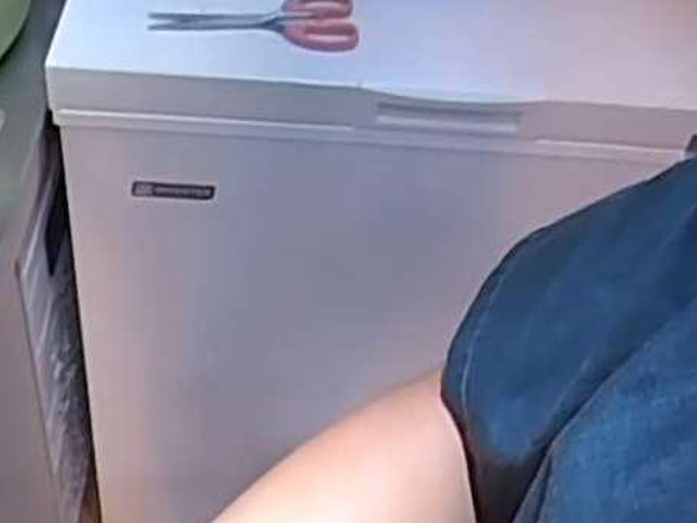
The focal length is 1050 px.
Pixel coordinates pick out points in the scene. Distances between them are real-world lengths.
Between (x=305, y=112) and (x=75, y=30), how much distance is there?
0.21 m

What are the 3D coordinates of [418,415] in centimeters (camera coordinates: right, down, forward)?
(2.7, 5.9, 40.7)

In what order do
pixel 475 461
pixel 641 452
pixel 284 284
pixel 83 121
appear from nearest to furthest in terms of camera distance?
pixel 641 452
pixel 475 461
pixel 83 121
pixel 284 284

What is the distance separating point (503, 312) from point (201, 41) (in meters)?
0.57

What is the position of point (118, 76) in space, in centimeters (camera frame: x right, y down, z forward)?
(-19.2, -15.4, 86.0)

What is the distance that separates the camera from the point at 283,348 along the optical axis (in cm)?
116.0

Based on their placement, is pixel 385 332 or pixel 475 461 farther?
pixel 385 332

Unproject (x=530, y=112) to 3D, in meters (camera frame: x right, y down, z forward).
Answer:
(0.154, -0.127, 0.890)

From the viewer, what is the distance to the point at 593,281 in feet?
1.17

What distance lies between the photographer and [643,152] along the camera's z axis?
0.93 meters

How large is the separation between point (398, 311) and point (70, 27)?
455mm

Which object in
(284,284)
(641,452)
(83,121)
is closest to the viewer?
(641,452)

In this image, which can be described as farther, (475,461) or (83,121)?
(83,121)

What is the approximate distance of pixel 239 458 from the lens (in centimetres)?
130.4

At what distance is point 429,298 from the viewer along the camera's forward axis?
43.22 inches

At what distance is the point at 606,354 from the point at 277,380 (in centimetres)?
91.0

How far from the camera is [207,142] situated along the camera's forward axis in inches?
35.67

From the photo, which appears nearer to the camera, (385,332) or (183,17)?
(183,17)

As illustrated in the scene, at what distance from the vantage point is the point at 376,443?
395 millimetres

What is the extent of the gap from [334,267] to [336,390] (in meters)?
0.23

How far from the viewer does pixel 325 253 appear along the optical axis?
3.374ft

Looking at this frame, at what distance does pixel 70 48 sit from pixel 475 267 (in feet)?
1.48

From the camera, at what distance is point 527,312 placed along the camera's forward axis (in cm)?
38.3
